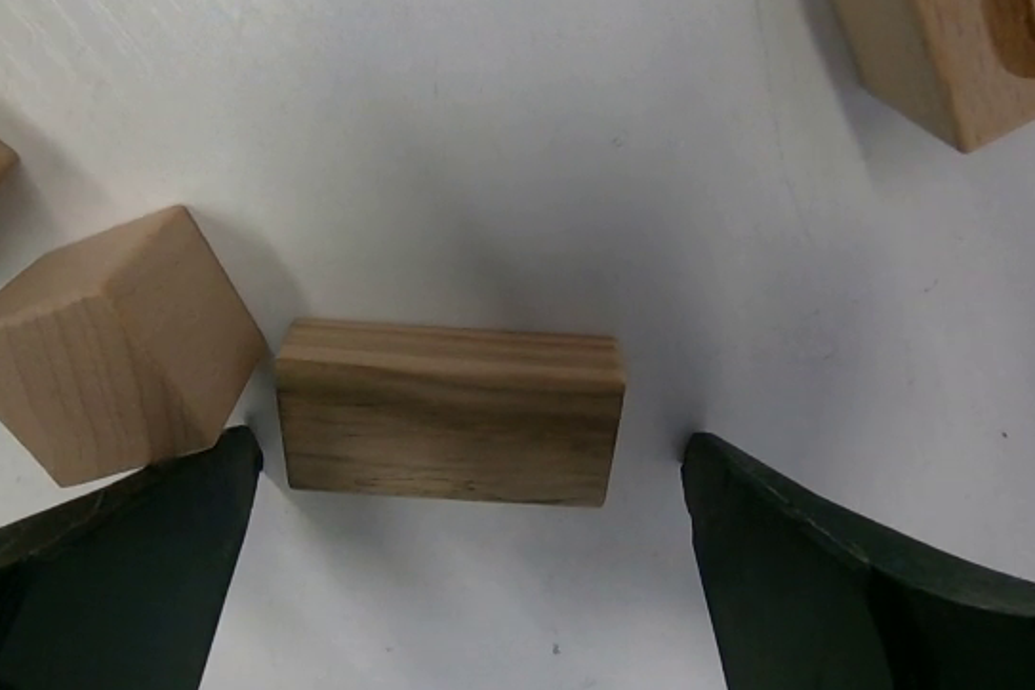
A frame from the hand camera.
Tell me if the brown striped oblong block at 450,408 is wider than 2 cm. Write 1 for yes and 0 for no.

1

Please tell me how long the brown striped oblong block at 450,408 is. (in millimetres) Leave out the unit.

59

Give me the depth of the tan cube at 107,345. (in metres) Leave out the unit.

0.106

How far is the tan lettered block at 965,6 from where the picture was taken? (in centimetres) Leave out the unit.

7.8

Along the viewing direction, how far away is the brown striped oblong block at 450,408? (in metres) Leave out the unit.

0.129

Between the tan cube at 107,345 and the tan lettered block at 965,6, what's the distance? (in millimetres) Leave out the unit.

114

